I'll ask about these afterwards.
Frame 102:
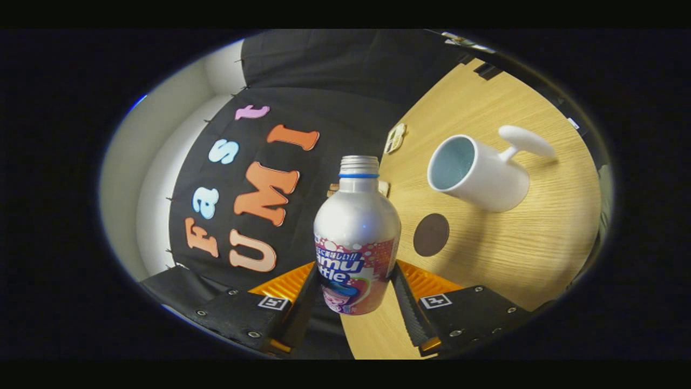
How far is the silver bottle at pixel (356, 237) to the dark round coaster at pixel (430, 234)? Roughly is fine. 20 cm
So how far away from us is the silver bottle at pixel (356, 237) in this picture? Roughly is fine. 10 cm
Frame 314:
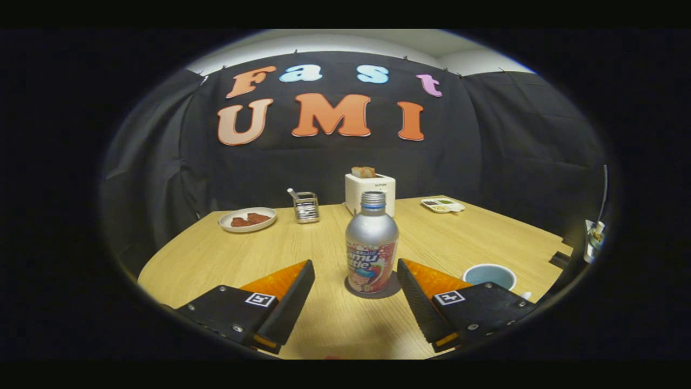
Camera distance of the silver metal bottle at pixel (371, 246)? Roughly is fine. 19 cm
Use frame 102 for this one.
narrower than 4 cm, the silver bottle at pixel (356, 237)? no
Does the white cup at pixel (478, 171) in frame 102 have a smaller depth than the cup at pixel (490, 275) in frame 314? yes
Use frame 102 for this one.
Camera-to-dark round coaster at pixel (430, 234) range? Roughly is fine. 26 cm
